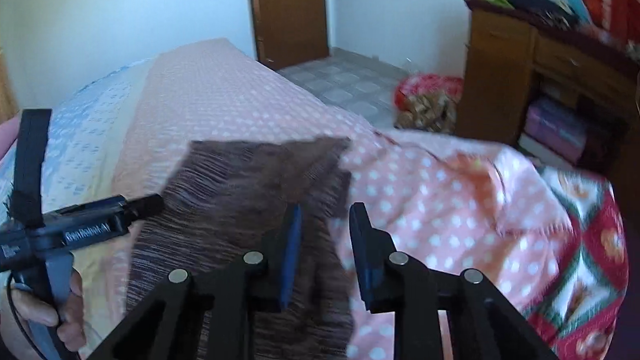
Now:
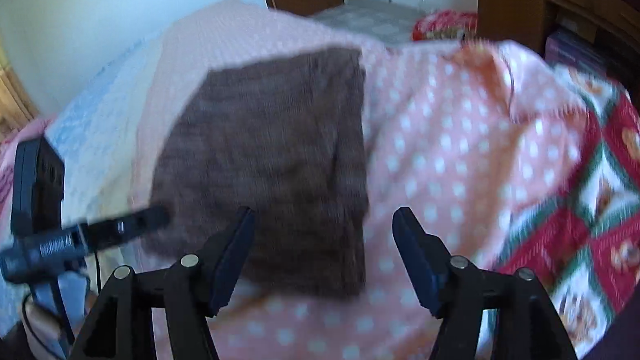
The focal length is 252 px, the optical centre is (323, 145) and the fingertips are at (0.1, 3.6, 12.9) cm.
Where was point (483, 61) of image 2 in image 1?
[478, 172]
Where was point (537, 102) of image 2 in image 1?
[524, 219]
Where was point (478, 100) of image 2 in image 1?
[467, 214]
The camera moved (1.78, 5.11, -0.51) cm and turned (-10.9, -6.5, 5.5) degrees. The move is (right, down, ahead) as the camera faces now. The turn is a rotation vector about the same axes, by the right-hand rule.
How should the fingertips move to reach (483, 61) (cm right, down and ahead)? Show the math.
Same point in image 1: (478, 172)
Lens distortion: too large to triangulate
Depth by eye ≈ 18.8 cm
Right of the camera ≈ 14.7 cm
Down from the camera ≈ -7.7 cm
From the fingertips = (right, down, depth) − fingertips = (14.7, -7.7, 18.8) − (0.1, 3.6, 12.9) = (14.6, -11.3, 5.9) cm
If I closed now, would that point be between the fingertips? no
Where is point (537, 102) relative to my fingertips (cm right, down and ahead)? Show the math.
Same point in image 1: (524, 219)
Lens distortion: too large to triangulate
Depth by eye ≈ 15.2 cm
Right of the camera ≈ 17.9 cm
Down from the camera ≈ -3.6 cm
From the fingertips = (right, down, depth) − fingertips = (17.9, -3.6, 15.2) − (0.1, 3.6, 12.9) = (17.8, -7.2, 2.3) cm
If I closed now, would that point be between the fingertips? no
